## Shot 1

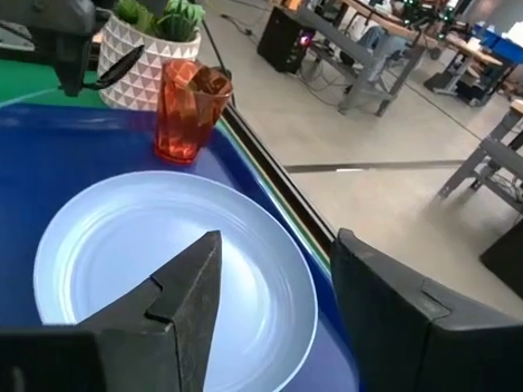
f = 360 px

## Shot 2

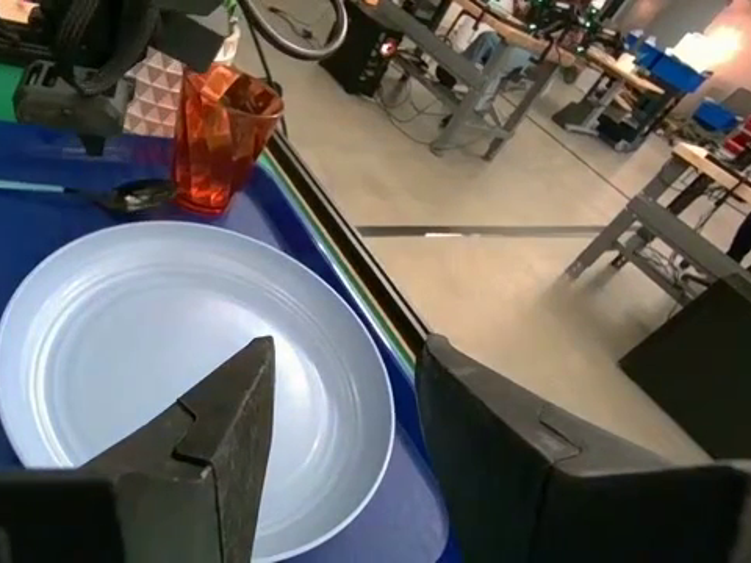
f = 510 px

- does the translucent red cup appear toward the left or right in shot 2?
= left
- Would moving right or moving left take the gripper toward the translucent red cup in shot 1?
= left
